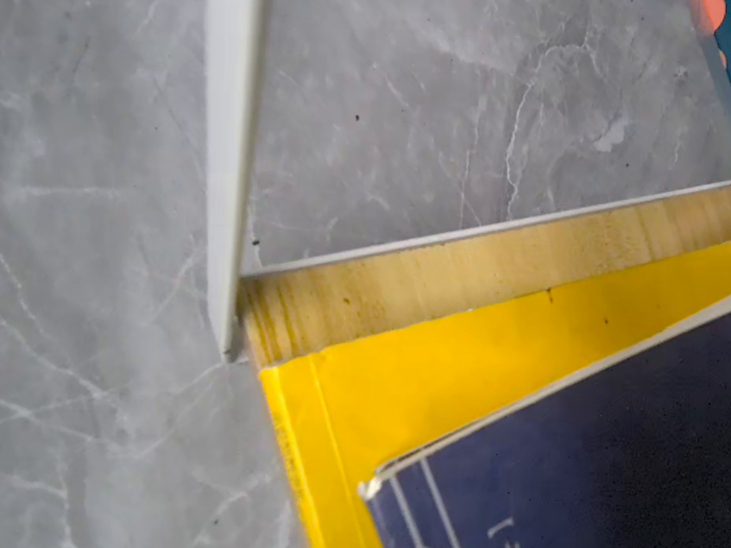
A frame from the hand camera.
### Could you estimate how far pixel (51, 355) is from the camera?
0.163m

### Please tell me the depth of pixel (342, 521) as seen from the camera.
0.117m

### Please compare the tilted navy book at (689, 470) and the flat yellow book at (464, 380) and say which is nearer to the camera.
the tilted navy book

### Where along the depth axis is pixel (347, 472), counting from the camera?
0.119m

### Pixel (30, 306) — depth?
0.165m

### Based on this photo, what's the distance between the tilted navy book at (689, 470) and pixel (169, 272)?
0.139m

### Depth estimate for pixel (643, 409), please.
0.095m

